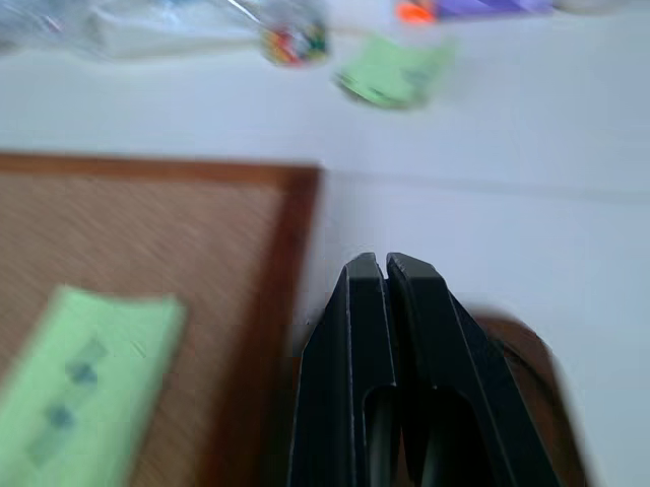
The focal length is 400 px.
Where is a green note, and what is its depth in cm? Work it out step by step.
Location: (391, 75)
Edge pixels: (343, 69), (440, 74)
Apparent size = √((440 - 343)² + (74 - 69)²) = 97 px
Physical size ≈ 8.3 cm
Distance from the camera = focal length × physical size / apparent size = 400 × 8.3 / 97 = 34.2 cm
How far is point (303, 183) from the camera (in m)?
0.232
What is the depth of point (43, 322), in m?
0.171
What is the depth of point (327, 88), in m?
0.325
